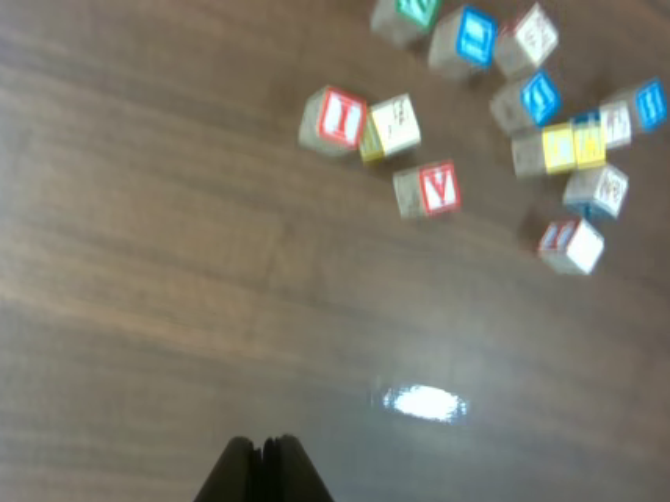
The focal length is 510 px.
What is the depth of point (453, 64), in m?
0.363
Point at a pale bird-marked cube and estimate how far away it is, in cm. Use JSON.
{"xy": [570, 249], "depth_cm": 38.6}
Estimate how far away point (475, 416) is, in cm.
40.3
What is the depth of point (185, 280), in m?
0.324
